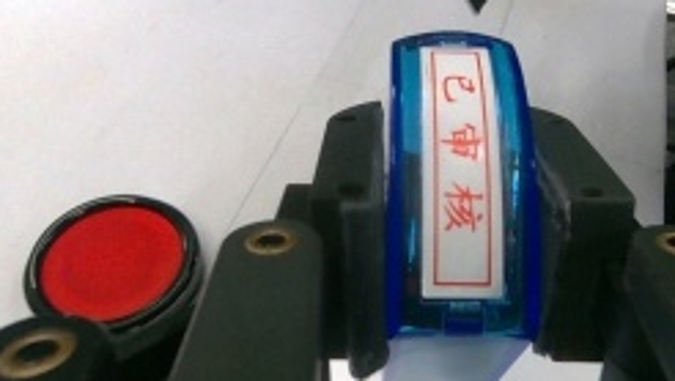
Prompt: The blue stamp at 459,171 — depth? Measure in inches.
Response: 3.8 in.

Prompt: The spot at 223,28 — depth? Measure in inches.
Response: 14.8 in.

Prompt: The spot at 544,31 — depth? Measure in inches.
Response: 14.9 in.

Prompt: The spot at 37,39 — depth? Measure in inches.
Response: 14.5 in.

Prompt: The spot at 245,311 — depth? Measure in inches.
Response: 2.7 in.

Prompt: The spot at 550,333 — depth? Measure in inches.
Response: 3.5 in.

